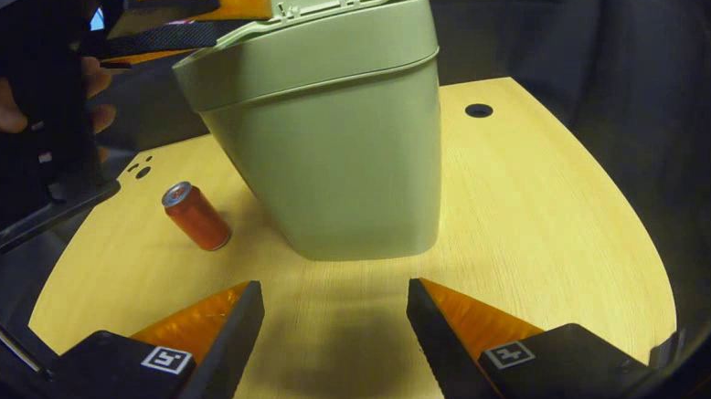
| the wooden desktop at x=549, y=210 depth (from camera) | 306 millimeters. |
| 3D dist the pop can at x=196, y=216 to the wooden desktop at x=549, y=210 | 451 millimeters. |
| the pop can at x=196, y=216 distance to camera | 350 millimeters. |
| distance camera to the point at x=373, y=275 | 318 millimeters. |
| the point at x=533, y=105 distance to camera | 455 millimeters. |
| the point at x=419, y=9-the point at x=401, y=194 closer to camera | The point at x=419, y=9. |
